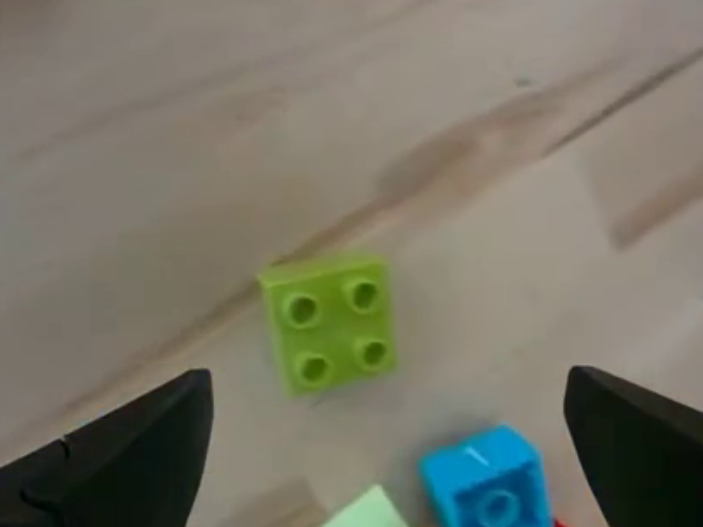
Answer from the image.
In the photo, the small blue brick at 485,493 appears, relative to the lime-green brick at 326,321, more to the right.
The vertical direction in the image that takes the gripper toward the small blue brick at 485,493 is down.
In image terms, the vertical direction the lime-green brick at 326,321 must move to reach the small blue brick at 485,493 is down.
